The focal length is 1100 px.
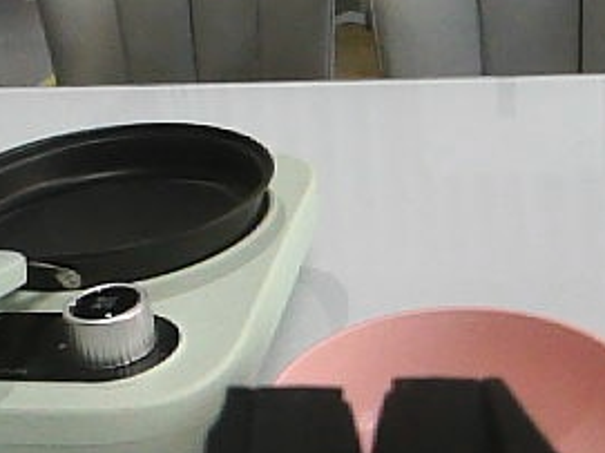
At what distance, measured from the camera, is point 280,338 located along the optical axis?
1.747 feet

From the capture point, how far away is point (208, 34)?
72.81 inches

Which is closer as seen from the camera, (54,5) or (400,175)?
(400,175)

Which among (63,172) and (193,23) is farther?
(193,23)

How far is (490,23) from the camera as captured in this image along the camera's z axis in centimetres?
132.2

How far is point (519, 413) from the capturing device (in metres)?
0.105

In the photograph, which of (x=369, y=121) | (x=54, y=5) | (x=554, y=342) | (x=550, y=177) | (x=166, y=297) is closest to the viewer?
(x=554, y=342)

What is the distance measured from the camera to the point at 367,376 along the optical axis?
1.367ft

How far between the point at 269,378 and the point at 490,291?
13.0cm

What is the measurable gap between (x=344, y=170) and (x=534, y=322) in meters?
0.334

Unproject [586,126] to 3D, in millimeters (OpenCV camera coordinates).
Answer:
(202, -71, 773)

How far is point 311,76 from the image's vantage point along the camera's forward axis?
70.13 inches

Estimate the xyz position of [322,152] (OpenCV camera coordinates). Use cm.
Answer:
(1.4, -5.2, 77.0)

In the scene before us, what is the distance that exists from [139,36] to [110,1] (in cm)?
7.6

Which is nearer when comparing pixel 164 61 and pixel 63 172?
pixel 63 172

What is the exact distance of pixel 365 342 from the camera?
1.371ft

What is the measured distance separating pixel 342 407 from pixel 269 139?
70.0 centimetres

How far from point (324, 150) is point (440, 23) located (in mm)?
573

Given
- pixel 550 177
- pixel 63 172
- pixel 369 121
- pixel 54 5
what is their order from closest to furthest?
1. pixel 63 172
2. pixel 550 177
3. pixel 369 121
4. pixel 54 5

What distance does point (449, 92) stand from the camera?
86.8cm

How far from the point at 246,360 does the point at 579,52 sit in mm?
1008

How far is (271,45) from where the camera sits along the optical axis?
5.922 feet

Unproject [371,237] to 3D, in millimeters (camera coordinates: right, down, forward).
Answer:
(40, 6, 632)
